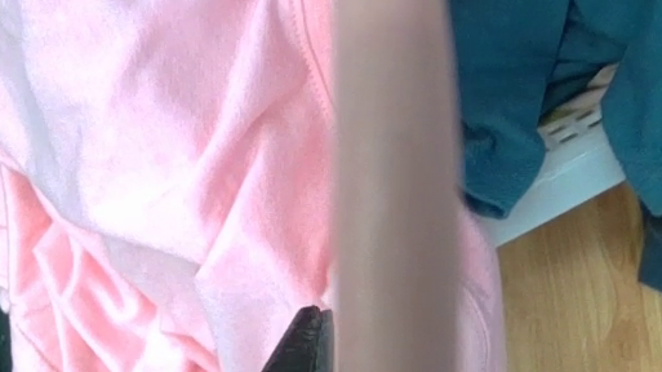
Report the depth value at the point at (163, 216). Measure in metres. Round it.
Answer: 0.26 metres
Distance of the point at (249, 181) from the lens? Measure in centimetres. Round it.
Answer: 25 centimetres
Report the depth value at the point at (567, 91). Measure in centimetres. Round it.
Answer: 29 centimetres
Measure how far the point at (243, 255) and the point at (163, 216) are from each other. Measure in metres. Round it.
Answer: 0.03 metres
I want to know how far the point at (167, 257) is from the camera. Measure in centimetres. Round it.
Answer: 27 centimetres
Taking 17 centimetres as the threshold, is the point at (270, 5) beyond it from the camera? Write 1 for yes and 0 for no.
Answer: 1
